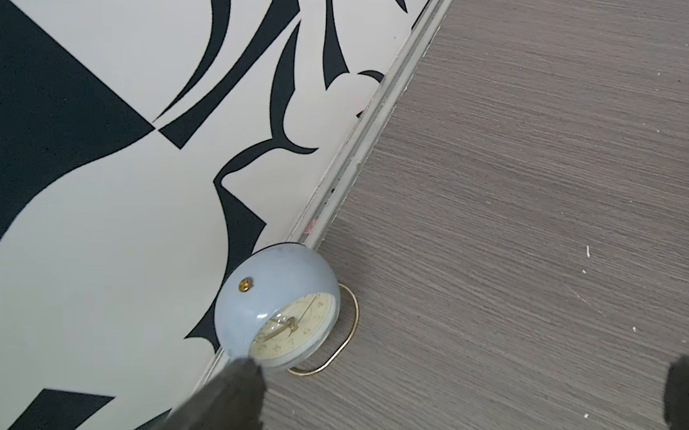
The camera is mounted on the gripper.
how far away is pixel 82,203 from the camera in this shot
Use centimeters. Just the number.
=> 33
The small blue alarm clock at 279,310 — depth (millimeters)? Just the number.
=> 329
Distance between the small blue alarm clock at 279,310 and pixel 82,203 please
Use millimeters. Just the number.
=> 142
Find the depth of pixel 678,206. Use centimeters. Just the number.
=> 32
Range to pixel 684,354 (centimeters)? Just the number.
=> 28
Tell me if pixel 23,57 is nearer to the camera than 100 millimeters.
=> No.
